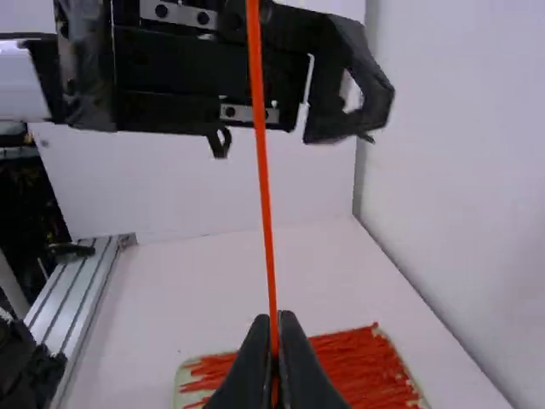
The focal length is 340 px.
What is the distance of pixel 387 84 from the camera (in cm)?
12.0

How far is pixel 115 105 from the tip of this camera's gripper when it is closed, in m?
0.127

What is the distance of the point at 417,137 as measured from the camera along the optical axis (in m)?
0.668

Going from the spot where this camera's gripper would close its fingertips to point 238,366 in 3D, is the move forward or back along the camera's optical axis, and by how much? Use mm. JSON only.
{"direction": "back", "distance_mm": 31}

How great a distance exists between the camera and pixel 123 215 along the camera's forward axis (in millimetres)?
846

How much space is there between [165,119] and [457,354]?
620mm

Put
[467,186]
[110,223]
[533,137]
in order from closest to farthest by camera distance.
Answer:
[533,137]
[467,186]
[110,223]

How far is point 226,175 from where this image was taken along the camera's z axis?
2.796ft

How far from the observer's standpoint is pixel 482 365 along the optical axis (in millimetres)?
568

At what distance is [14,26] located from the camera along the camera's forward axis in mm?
618

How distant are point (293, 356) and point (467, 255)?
608mm

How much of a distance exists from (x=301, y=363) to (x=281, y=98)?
15.8 cm

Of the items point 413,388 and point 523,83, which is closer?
point 523,83

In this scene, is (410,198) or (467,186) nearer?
(467,186)

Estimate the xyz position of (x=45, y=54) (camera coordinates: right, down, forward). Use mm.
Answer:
(-147, -99, 212)

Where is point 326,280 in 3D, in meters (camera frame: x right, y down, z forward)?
(0.117, 0.160, 0.742)

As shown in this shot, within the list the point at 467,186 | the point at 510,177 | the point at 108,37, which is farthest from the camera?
the point at 467,186

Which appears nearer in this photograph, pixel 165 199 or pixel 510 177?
pixel 510 177

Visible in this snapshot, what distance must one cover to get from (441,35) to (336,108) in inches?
20.71

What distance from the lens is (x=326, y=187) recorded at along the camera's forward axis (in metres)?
0.926

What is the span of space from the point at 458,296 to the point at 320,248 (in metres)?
0.333

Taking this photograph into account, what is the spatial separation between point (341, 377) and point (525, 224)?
1.159 feet

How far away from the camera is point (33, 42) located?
0.212 m

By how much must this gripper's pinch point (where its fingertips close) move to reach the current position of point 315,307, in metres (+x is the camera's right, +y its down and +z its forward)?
(0.084, 0.164, 0.579)

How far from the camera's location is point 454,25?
0.533 metres

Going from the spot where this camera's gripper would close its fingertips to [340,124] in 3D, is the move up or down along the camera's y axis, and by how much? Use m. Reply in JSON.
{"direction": "up", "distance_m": 0.073}

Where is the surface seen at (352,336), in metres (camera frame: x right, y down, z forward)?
(0.141, 0.229, 0.598)
